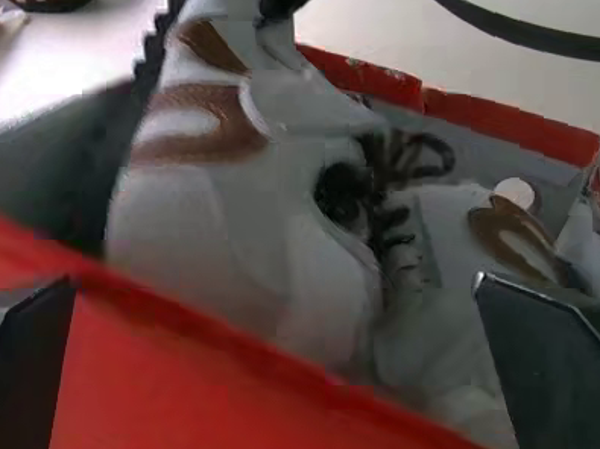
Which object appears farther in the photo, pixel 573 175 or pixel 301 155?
pixel 573 175

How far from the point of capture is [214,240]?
12.0 cm

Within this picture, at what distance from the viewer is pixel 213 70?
0.15 meters

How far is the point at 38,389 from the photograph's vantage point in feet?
0.26

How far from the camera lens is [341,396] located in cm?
10.0

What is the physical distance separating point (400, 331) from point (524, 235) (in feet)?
0.20

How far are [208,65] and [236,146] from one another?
0.096 ft

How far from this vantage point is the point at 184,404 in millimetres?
113

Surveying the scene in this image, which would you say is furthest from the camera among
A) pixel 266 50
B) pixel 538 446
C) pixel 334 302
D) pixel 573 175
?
pixel 573 175

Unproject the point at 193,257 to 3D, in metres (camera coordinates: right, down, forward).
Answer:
(-0.021, 0.006, 0.116)

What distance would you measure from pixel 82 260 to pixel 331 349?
5.1 centimetres

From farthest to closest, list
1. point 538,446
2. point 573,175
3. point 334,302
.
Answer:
1. point 573,175
2. point 334,302
3. point 538,446

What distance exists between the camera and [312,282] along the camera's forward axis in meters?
0.12

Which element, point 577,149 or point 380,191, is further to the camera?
point 577,149

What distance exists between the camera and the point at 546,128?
25.5 cm

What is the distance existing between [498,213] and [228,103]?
0.09 m

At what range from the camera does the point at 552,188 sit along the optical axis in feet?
0.78

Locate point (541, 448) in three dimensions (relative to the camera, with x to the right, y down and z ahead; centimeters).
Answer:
(3.3, 3.1, 8.4)

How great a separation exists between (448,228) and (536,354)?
0.09 m

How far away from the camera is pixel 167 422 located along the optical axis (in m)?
0.12

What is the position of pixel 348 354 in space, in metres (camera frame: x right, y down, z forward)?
(0.009, 0.026, 0.119)

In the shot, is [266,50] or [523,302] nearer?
[523,302]

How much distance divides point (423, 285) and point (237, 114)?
0.06 meters
